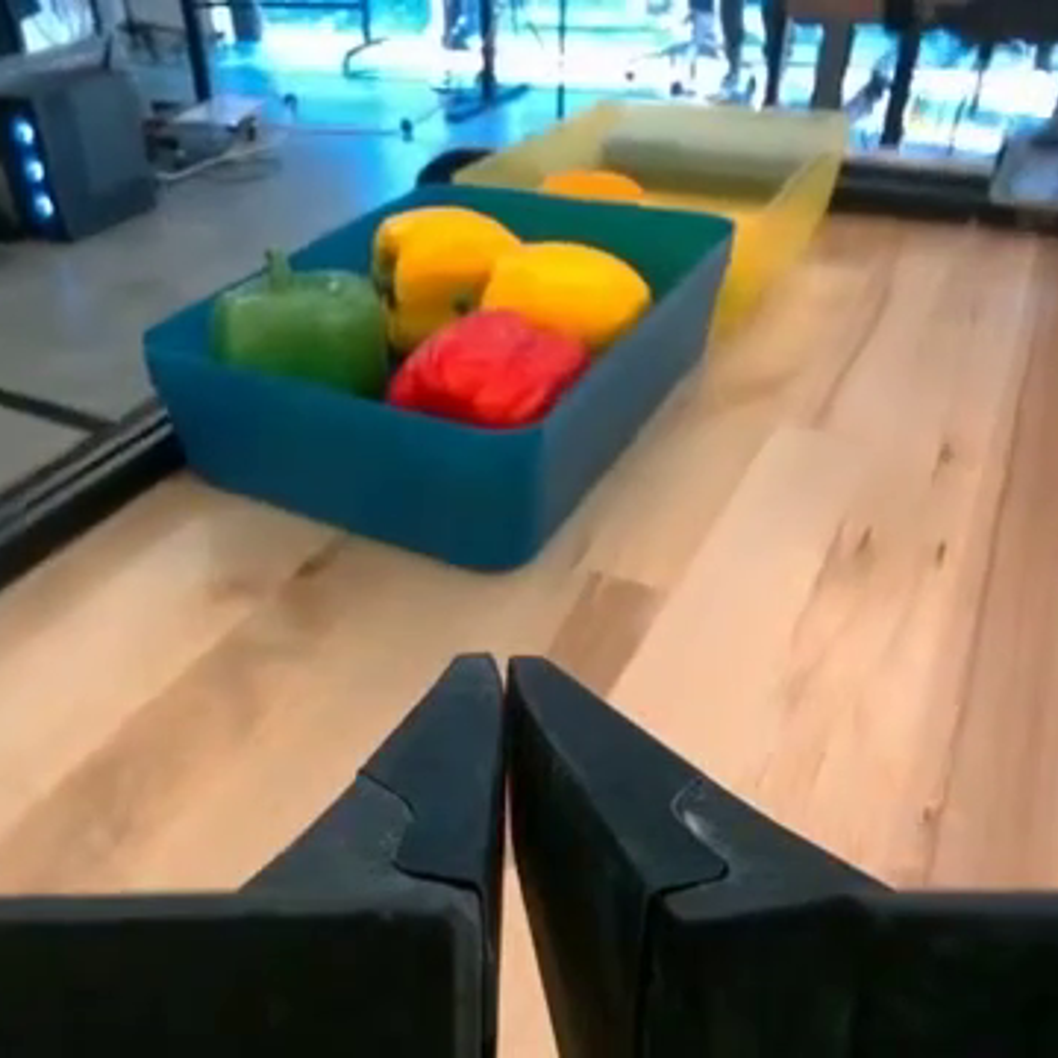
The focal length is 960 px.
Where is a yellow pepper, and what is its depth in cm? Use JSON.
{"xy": [562, 283], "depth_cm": 41.5}
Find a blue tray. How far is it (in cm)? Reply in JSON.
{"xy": [465, 495], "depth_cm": 34.2}
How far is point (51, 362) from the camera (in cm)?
256.8
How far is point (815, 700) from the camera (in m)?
0.30
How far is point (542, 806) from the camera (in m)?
0.08
